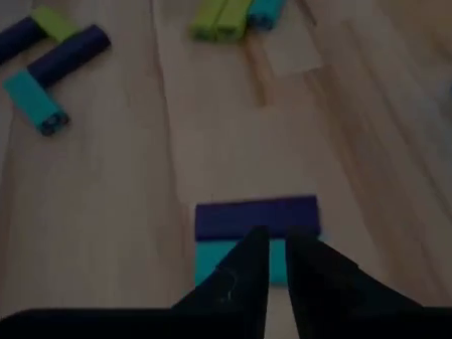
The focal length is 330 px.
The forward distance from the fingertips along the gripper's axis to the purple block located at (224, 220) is 0.084 m.
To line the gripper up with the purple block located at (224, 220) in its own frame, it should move 0.024 m left and 0.037 m down.
